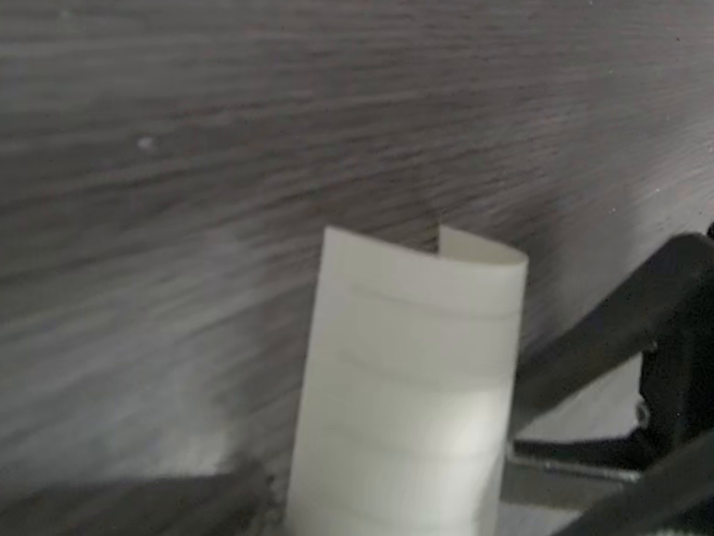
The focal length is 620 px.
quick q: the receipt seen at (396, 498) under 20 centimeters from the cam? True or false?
true

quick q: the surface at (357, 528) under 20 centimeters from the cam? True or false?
true

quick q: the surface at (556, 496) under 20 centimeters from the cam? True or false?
true

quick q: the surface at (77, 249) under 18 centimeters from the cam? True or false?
true

